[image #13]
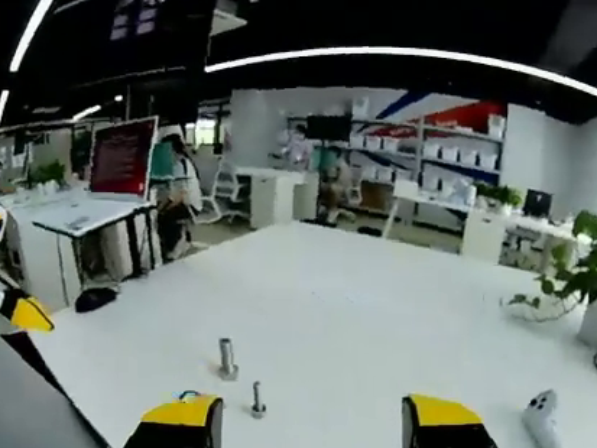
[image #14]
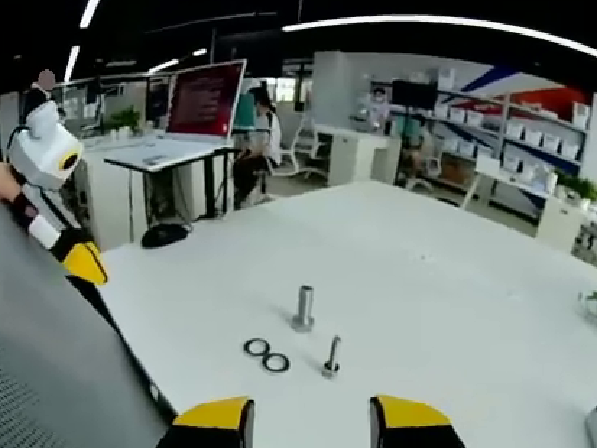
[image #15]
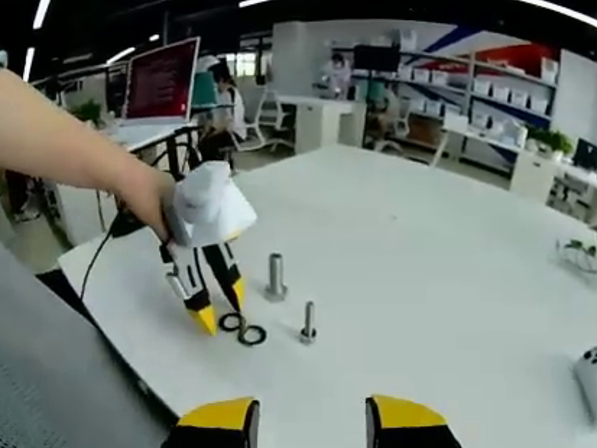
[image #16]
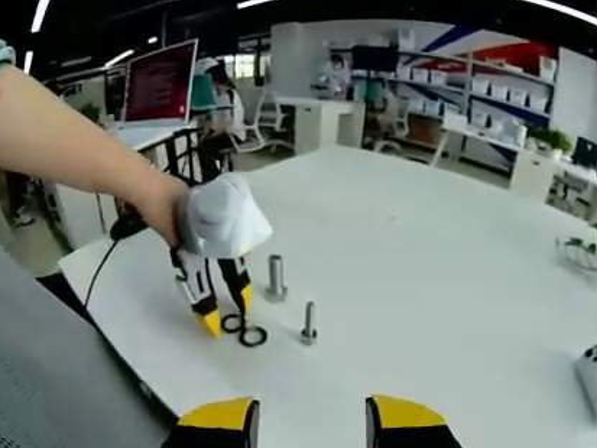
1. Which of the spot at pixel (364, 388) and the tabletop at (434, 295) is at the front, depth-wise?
spot at pixel (364, 388)
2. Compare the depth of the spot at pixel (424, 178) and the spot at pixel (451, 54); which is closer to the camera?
spot at pixel (424, 178)
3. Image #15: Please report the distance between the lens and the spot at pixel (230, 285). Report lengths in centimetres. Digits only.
36.7
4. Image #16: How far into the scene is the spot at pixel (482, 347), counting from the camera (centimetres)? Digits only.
32.9
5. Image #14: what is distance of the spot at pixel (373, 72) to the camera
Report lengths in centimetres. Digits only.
558.9
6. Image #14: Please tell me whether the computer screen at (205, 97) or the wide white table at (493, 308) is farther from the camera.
computer screen
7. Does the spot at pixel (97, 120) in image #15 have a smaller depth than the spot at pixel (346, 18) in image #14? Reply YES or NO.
YES
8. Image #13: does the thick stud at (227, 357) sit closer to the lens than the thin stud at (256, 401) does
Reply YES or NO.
NO
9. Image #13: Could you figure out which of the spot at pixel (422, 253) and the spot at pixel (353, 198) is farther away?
spot at pixel (353, 198)
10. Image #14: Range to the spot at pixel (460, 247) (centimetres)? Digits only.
74.0
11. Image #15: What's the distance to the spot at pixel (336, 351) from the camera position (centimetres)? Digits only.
33.6
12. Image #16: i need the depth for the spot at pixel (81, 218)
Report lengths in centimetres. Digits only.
181.0
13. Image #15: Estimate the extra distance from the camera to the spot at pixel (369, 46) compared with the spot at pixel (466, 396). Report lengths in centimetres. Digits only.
331.4
